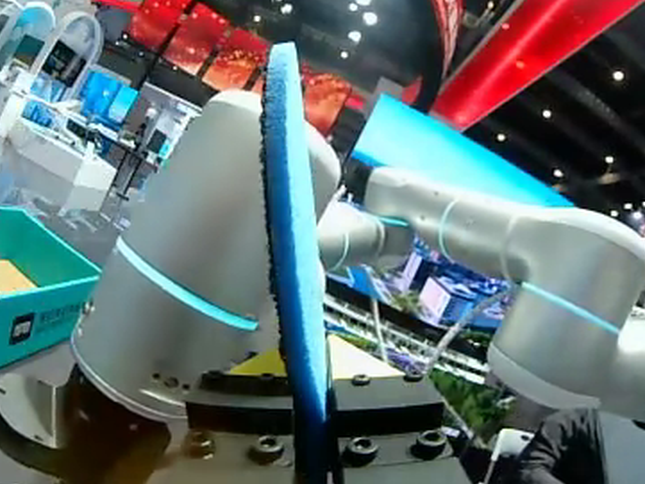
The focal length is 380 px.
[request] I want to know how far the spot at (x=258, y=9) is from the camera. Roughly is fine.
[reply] 5.91 metres or so.
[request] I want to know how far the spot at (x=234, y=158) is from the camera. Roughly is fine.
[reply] 0.18 metres or so.
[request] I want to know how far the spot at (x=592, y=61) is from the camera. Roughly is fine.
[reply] 3.68 metres or so.
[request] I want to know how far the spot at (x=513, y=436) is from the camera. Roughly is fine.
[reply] 1.37 metres or so.
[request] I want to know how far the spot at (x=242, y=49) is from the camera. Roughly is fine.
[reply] 6.04 metres or so.
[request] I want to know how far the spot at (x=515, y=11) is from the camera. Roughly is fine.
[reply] 3.27 metres or so.
